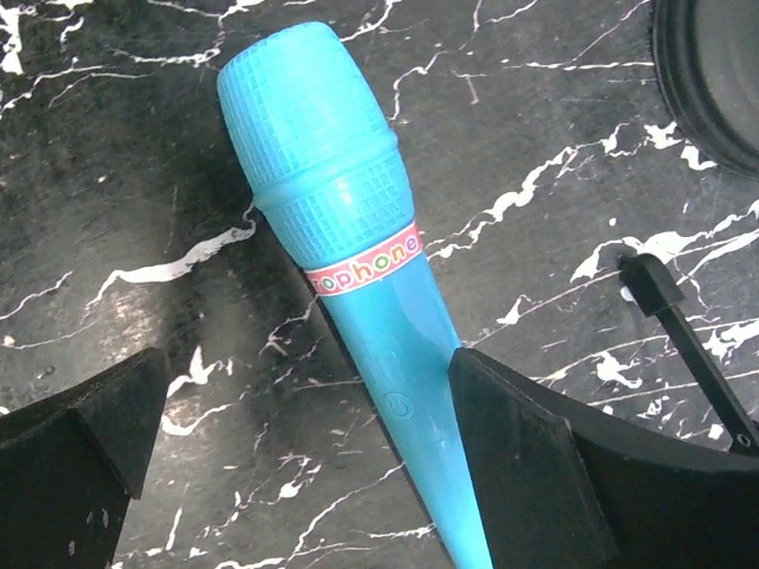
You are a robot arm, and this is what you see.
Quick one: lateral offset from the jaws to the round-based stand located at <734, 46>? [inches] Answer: 5.8 right
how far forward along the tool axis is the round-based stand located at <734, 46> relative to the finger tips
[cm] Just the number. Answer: 8.6
